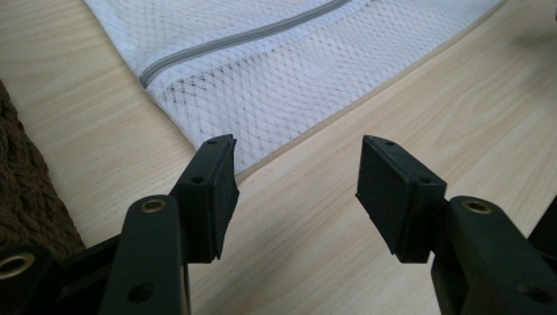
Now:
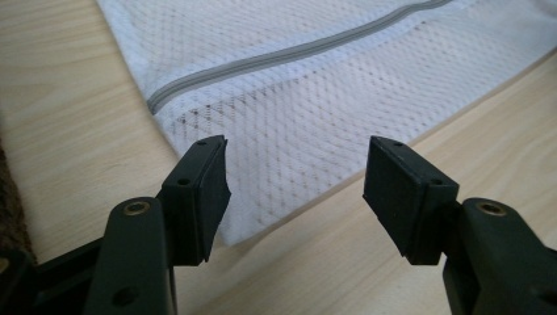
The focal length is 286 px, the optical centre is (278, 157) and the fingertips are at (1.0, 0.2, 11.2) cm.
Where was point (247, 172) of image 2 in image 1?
[229, 124]
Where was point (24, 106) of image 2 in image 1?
[32, 91]
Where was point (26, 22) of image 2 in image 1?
[23, 23]
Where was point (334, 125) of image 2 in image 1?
[300, 87]
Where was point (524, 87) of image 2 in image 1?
[462, 46]
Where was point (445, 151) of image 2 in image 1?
[396, 101]
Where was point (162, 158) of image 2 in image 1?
[157, 123]
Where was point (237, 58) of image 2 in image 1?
[212, 38]
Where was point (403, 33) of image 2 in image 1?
[356, 10]
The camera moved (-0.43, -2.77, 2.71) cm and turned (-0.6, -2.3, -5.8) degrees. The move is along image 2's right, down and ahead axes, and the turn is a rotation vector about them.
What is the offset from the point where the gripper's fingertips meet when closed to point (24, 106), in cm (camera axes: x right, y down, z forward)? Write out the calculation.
Same point in image 1: (32, 91)
Lens distortion: small
Without the rotation = (32, 91) rotated by (0.6, 2.3, 5.8) degrees = (58, 67)
Parallax in y = 67 − 106 = -39 px
Pixels from centre = 67 − 157 = -90 px
Depth = (focal length × move down − pixels from centre × move ahead) ÷ parallax = (286 × (-2.77) − (-90) × 2.71) ÷ (-39) = (-792.22 − (-243.9)) ÷ (-39) = -548.32 ÷ (-39) = 14.1 cm
Right of the camera ≈ -12.7 cm
Down from the camera ≈ -2.5 cm
Offset = (right, down, depth) − fingertips = (-12.7, -2.5, 14.1) − (1.0, 0.2, 11.2) = (-13.7, -2.7, 2.9) cm
Between the fingers? no
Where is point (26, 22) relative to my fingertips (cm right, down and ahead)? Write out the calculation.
Same point in image 1: (23, 23)
Lens distortion: small
Without the rotation = (23, 23) rotated by (0.6, 2.3, 5.8) degrees = (56, 0)
Parallax in x = 56 − 26 = 30 px
Pixels from centre = 56 − 278 = -222 px
Depth = (focal length × move right − pixels from centre × move ahead) ÷ parallax = (286 × (-0.43) − (-222) × 2.71) ÷ 30 = (-122.98 − (-601.62)) ÷ 30 = 478.64 ÷ 30 = 16.0 cm
Right of the camera = (x − centre x) × depth ÷ focal length = (26 − 278) × 16.0 ÷ 286 = -14.1 cm
Down from the camera = (y − centre y) × depth ÷ focal length = (22 − 157) × 16.0 ÷ 286 = -7.6 cm
Offset = (right, down, depth) − fingertips = (-14.1, -7.6, 16.0) − (1.0, 0.2, 11.2) = (-15.1, -7.8, 4.8) cm
Between the fingers? no
